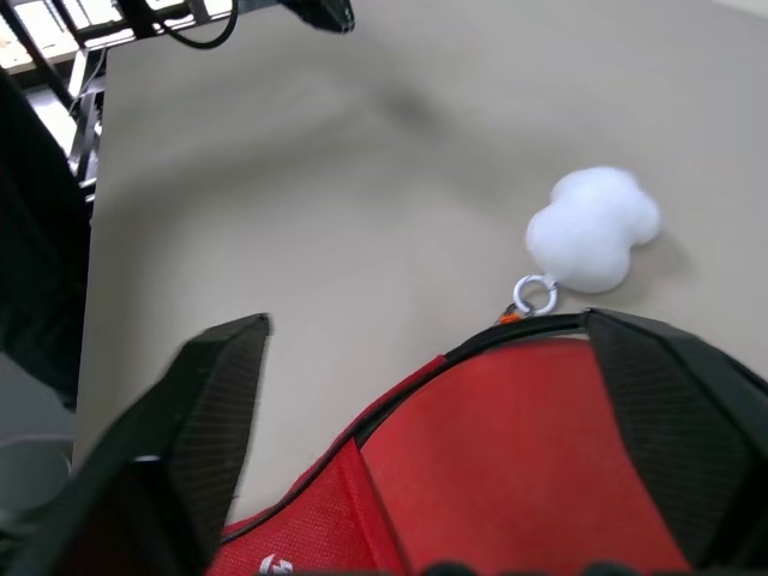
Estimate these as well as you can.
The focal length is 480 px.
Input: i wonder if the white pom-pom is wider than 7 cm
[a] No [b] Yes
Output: a
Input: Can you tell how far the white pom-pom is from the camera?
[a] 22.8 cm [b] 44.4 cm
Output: a
